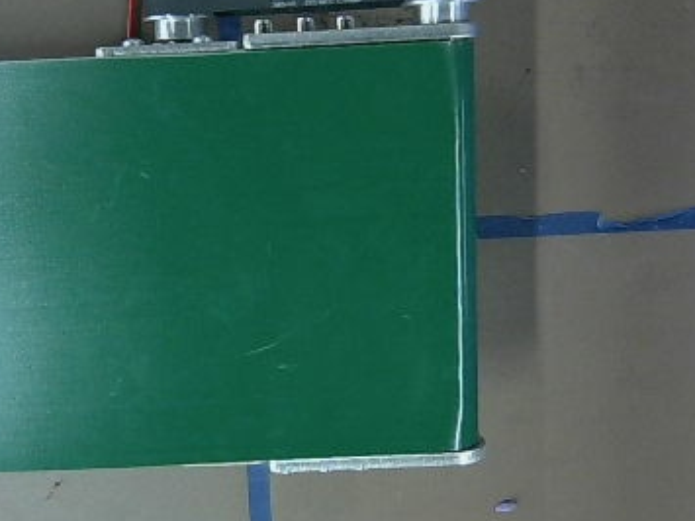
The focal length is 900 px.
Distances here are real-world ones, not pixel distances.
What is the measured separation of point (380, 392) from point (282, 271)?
0.058 m

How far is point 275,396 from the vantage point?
332 millimetres

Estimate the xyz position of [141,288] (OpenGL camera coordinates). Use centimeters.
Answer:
(-7.5, -1.0, -32.7)

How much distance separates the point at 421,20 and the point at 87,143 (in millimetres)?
125

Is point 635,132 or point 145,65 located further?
point 635,132

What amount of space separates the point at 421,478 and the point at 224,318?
139 millimetres

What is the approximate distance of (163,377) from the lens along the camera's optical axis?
0.331m

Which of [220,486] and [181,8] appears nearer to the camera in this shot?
[181,8]

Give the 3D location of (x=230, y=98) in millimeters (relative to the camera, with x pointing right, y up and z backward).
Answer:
(-41, 56, -316)

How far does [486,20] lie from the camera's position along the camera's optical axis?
14.80 inches

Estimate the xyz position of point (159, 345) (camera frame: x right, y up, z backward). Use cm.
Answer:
(-6.9, -3.1, -32.9)

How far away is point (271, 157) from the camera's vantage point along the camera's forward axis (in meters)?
0.320

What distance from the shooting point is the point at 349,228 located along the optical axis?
1.064 ft

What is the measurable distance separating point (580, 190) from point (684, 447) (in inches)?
5.07

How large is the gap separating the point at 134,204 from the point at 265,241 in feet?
0.159

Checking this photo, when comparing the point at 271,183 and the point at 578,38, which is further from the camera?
the point at 578,38

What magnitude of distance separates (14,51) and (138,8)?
5.5cm

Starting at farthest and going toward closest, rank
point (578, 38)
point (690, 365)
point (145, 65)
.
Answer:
point (690, 365), point (578, 38), point (145, 65)

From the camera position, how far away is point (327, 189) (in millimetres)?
322

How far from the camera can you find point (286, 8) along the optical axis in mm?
322

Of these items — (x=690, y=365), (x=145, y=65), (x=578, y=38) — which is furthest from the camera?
(x=690, y=365)

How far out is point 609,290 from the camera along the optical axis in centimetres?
39.9

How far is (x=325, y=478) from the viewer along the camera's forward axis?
411 mm
